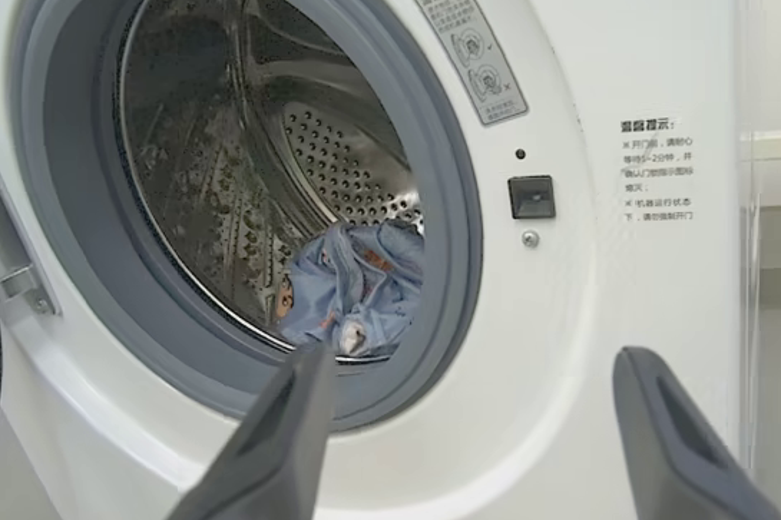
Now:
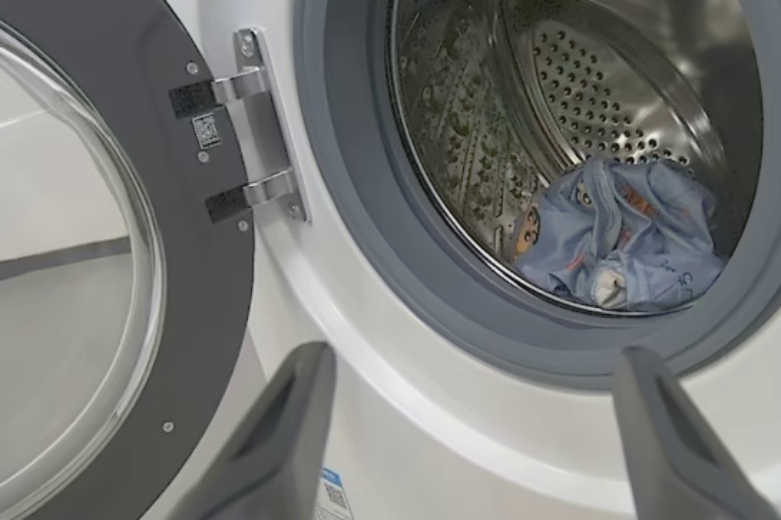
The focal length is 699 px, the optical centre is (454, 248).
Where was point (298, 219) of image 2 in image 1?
[47, 313]
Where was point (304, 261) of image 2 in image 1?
[58, 351]
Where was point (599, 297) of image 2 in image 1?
[347, 347]
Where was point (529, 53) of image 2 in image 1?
[282, 133]
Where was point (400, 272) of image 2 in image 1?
[155, 353]
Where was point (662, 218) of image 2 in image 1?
[397, 271]
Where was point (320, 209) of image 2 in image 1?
[68, 301]
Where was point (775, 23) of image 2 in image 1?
[405, 110]
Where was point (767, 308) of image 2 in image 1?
[454, 338]
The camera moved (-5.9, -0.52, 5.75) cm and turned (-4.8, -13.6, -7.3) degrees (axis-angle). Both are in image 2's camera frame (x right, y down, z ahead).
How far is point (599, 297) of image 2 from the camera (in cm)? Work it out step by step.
Same point in image 1: (347, 347)
Lens distortion: small
With the camera's turn undone = (347, 347) rotated by (4.8, 13.6, 7.3) degrees = (506, 283)
Parallax in x = 506 - 599 = -93 px
Pixels from centre = 506 - 454 = 52 px
Depth = (focal length × move right - pixels from centre × move ahead) / parallax = (699 × (-5.9) - 52 × 5.75) / (-93) = (-4124.1 - 299) / (-93) = -4423.1 / (-93) = 47.6 cm
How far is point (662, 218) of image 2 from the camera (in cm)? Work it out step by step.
Same point in image 1: (397, 271)
Lens distortion: small
With the camera's turn undone = (397, 271) rotated by (4.8, 13.6, 7.3) degrees = (565, 215)
Parallax in x = 565 - 662 = -97 px
Pixels from centre = 565 - 454 = 111 px
Depth = (focal length × move right - pixels from centre × move ahead) / parallax = (699 × (-5.9) - 111 × 5.75) / (-97) = (-4124.1 - 638.25) / (-97) = -4762.35 / (-97) = 49.1 cm
